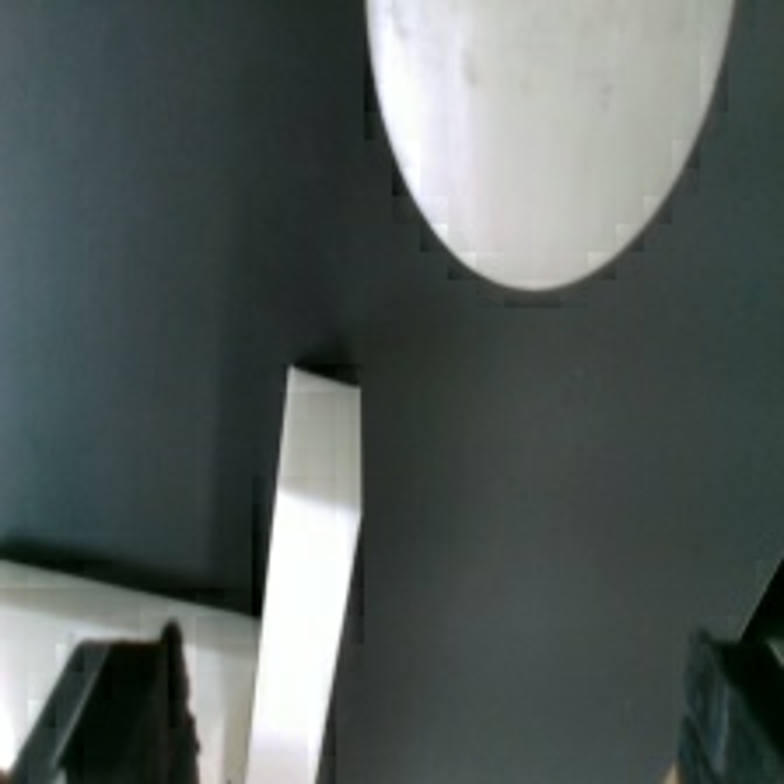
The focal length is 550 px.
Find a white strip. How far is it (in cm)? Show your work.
Pixel: (316, 579)
Opposite edges: (266, 574), (349, 583)
Apparent span = sqrt((349 - 266)**2 + (583 - 574)**2) = 83 px
Real span ~ 2.1 cm
Distance = focal length * real span / apparent span = 550 * 2.1 / 83 = 13.9 cm
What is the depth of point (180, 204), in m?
0.138
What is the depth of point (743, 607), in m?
0.203
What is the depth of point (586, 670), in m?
0.208
